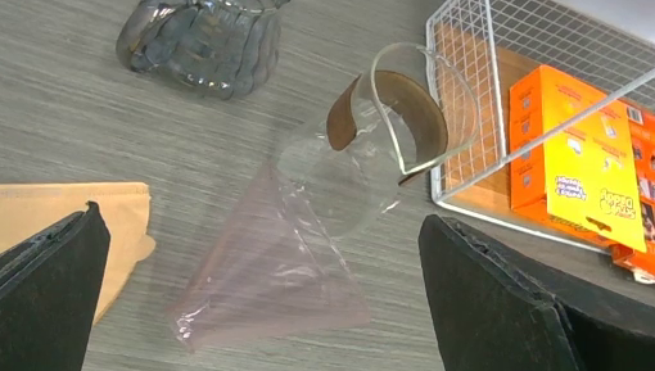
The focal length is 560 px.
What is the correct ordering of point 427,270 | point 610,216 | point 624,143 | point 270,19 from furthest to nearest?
point 624,143 > point 610,216 > point 270,19 > point 427,270

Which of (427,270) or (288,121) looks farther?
(288,121)

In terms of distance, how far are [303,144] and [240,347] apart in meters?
0.159

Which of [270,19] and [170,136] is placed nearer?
[270,19]

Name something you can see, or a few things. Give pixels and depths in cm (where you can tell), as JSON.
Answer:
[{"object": "wire rack", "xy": [468, 99]}, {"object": "orange boxes", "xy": [587, 157], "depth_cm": 48.6}]

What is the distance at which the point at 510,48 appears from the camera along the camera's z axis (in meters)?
0.587

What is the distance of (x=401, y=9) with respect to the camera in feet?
1.776

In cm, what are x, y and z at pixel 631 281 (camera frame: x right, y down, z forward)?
(27.5, 8.7, 53.5)

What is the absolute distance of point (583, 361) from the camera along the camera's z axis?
0.258ft

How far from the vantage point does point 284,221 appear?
15.53 inches

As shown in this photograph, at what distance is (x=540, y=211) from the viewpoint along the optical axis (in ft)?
1.533

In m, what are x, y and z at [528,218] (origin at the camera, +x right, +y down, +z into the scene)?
(0.168, 0.028, 0.487)

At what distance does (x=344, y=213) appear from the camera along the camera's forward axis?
1.308 feet

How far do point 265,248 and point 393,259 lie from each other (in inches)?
4.06

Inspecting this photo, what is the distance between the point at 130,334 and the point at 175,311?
0.098 feet

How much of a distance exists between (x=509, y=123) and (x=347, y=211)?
0.701 ft

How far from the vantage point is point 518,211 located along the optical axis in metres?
0.482

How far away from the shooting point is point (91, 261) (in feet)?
0.436
